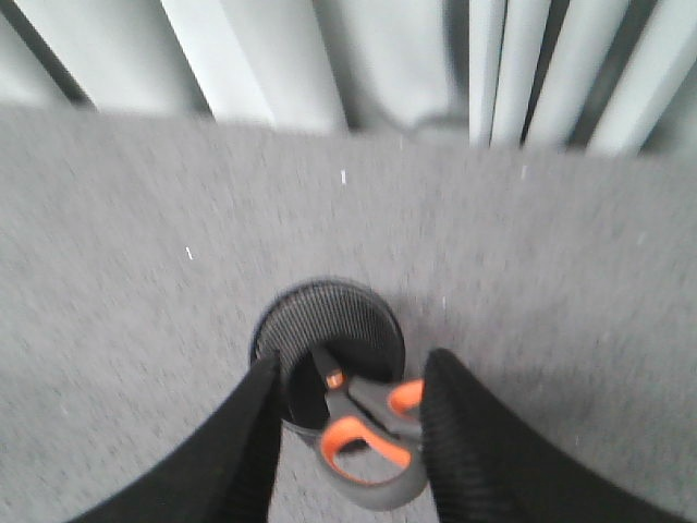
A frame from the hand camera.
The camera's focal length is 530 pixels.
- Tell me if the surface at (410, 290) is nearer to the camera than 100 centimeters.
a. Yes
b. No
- a
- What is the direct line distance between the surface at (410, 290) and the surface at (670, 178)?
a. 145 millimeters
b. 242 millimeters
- b
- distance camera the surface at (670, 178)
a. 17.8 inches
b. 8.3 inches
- a
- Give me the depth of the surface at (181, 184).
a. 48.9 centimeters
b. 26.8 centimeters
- a
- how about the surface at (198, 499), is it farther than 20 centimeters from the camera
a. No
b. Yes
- a
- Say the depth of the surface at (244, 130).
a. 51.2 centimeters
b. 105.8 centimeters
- a
